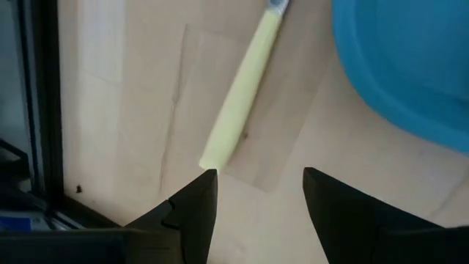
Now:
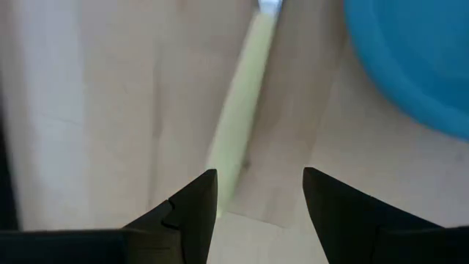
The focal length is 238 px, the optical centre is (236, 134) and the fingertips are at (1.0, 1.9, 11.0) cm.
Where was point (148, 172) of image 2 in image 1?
[165, 131]
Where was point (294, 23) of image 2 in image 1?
[296, 21]
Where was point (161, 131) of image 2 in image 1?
[179, 98]
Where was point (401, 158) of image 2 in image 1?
[374, 146]
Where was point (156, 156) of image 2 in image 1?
[173, 118]
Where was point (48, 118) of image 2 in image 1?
[92, 76]
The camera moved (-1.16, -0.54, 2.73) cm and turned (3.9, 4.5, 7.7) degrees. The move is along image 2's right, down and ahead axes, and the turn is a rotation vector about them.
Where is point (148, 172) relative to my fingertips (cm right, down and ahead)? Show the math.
In image 1: (165, 131)
Lens distortion: small
Corrected for the turn = (165, 131) rotated by (-3.9, -4.5, -7.7) degrees = (145, 158)
Shift in y = 158 - 172 = -14 px
Pixels from centre = 158 - 134 = 24 px
Depth = (focal length × move down - pixels from centre × move ahead) / shift = (238 × (-0.54) - 24 × 2.73) / (-14) = (-128.52 - 65.52) / (-14) = -194.04 / (-14) = 13.9 cm
Right of the camera = (x - centre x) × depth / focal length = (148 - 236) × 13.9 / 238 = -5.1 cm
Down from the camera = (y - centre y) × depth / focal length = (172 - 134) × 13.9 / 238 = 2.2 cm
From the fingertips = (right, down, depth) - fingertips = (-5.1, 2.2, 13.9) - (1.0, 1.9, 11.0) = (-6.1, 0.3, 2.9) cm
Between the fingers? no
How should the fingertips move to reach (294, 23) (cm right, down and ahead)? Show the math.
In image 1: (296, 21)
Lens distortion: small
Corrected for the turn = (296, 21) rotated by (-3.9, -4.5, -7.7) degrees = (261, 36)
Shift in x = 261 - 294 = -33 px
Pixels from centre = 261 - 236 = 25 px
Depth = (focal length × move right - pixels from centre × move ahead) / shift = (238 × (-1.16) - 25 × 2.73) / (-33) = (-276.08 - 68.25) / (-33) = -344.33 / (-33) = 10.4 cm
Right of the camera = (x - centre x) × depth / focal length = (294 - 236) × 10.4 / 238 = 2.5 cm
Down from the camera = (y - centre y) × depth / focal length = (23 - 134) × 10.4 / 238 = -4.9 cm
From the fingertips = (right, down, depth) - fingertips = (2.5, -4.9, 10.4) - (1.0, 1.9, 11.0) = (1.5, -6.8, -0.6) cm
Between the fingers? no
